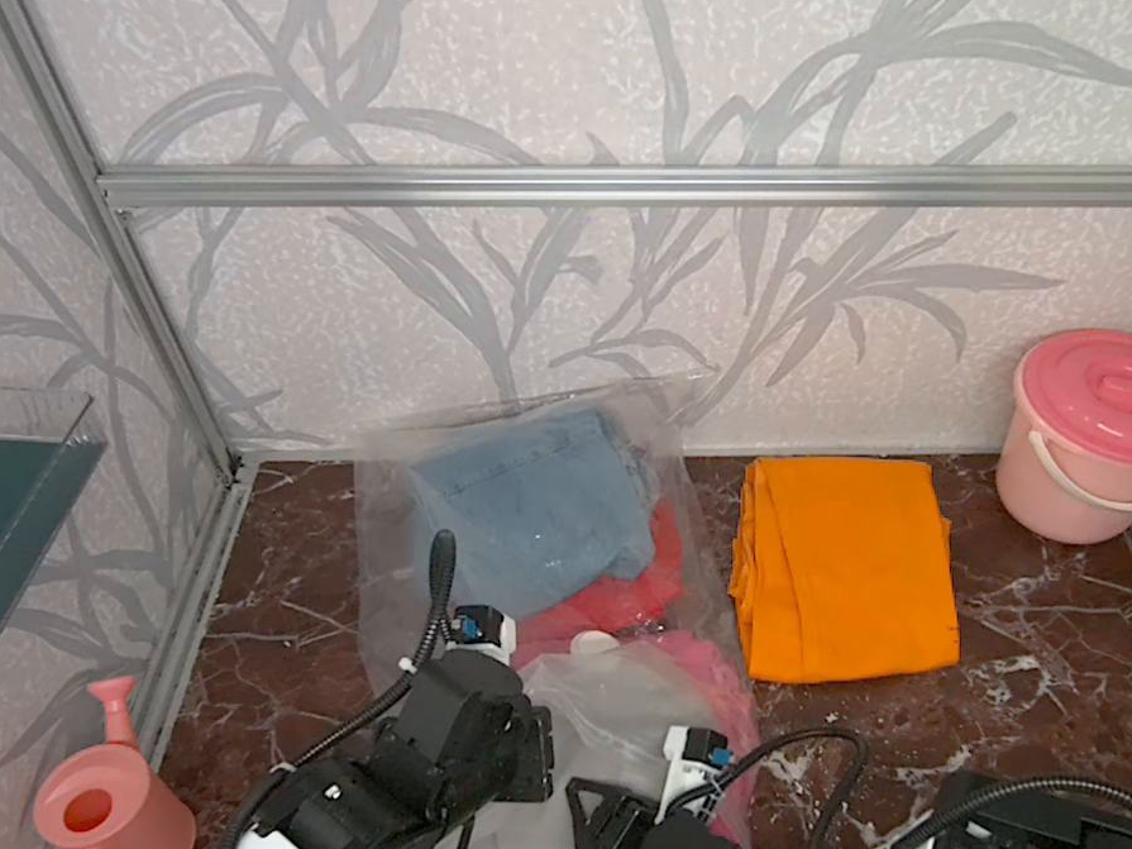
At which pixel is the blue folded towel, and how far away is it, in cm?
(539, 508), 103.9 cm
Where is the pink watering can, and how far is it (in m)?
(130, 824), 0.797 m
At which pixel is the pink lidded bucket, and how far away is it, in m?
(1106, 427), 1.000 m
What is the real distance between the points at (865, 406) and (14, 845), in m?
1.055
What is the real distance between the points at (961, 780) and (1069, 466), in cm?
60.3
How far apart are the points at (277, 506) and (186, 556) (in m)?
0.135
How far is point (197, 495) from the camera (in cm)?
122.3
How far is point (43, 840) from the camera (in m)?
0.789
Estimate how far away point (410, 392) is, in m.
1.194
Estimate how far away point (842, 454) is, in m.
1.256
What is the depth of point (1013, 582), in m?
1.103
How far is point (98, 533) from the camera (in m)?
1.002
